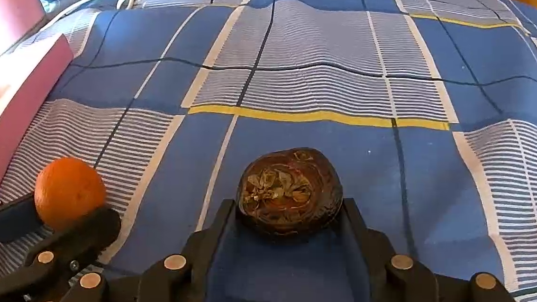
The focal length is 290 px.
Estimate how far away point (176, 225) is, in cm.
12.0
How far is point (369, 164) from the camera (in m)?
0.142
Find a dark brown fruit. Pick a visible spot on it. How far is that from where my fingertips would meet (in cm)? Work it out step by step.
Where the fingertips would meet: at (290, 209), depth ≈ 12.9 cm
Dark brown fruit: at (289, 192), depth ≈ 10.7 cm
Ahead = object depth − fingertip depth = 10.7 − 12.9 = -2.2 cm
Right of the fingertips ≈ -0.1 cm
Down from the fingertips ≈ -1.3 cm
Straight-line distance = √(ahead² + right² + down²) = √((-2.2)² + (-0.1)² + (-1.3)²) = 2.6 cm
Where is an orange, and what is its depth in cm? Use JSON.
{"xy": [70, 188], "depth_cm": 10.4}
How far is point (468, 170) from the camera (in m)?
0.131
